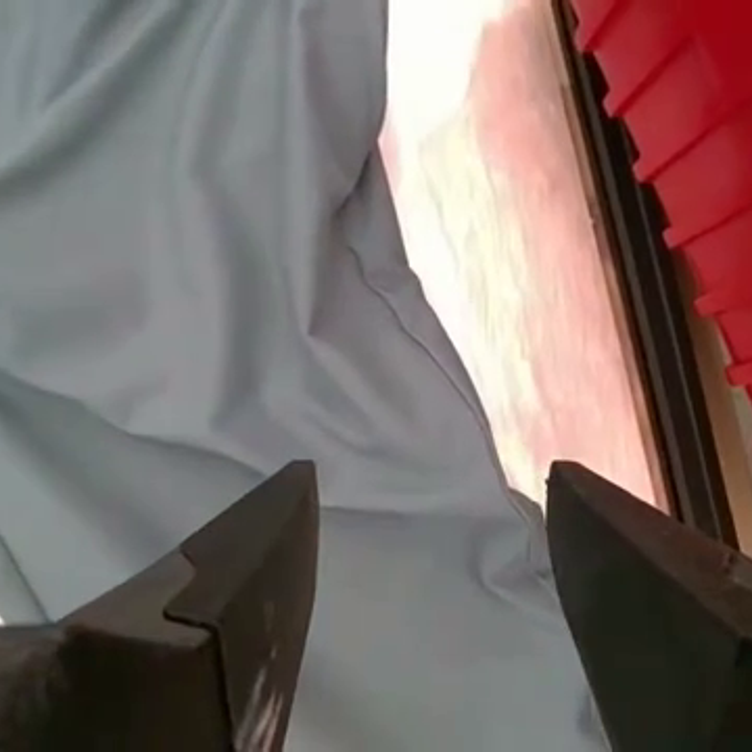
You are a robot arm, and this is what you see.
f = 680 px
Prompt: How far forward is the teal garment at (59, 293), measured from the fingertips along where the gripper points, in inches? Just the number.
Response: 8.4

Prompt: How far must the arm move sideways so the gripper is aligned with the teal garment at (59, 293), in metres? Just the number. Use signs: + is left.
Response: 0.155

